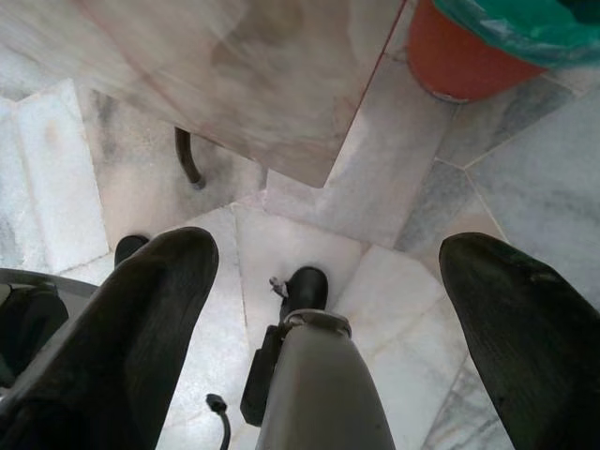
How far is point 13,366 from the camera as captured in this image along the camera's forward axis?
0.297 metres

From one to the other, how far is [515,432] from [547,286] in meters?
0.029

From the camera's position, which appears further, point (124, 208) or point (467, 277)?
point (124, 208)

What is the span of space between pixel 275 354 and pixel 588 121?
2.066 ft

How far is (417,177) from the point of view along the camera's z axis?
0.614 meters

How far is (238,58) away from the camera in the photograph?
0.166 m

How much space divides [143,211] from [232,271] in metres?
0.181

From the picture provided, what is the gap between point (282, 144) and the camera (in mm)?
267

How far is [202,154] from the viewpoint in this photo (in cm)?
62.6

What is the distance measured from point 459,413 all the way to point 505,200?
0.362m

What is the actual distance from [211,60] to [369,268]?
0.497 meters

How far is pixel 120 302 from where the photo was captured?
65 millimetres

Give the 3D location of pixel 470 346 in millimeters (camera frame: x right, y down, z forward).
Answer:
(41, 30, 89)

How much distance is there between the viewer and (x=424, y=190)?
2.014 ft

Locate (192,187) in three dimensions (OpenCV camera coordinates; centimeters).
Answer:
(-17.8, -5.7, 62.9)

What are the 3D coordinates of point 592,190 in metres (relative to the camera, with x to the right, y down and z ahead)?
(0.474, -0.050, 0.601)

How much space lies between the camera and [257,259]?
0.630 meters

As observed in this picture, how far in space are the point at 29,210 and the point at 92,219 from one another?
0.113 meters

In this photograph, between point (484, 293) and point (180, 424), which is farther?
point (180, 424)

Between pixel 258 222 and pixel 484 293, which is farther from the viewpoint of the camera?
pixel 258 222

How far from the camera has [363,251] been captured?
2.040ft
